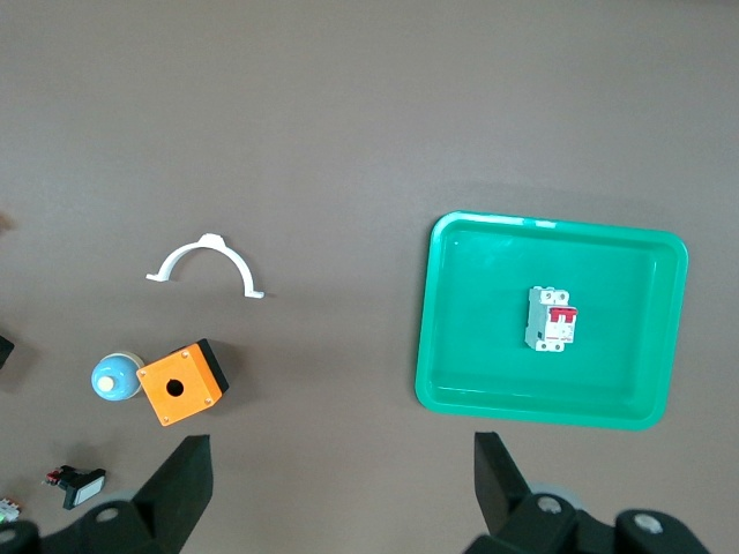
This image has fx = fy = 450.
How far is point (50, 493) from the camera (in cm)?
62.0
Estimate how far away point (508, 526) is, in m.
0.098
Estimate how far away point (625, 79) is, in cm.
57.1
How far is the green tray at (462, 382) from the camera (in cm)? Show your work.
Actual size ≈ 32.6 cm
Edges: (423, 308), (677, 334)
Apparent size = sqrt((677 - 423)^2 + (334 - 308)^2) = 255 px
Distance = focal length * actual size / apparent size = 450 * 32.6 / 255 = 57.5 cm
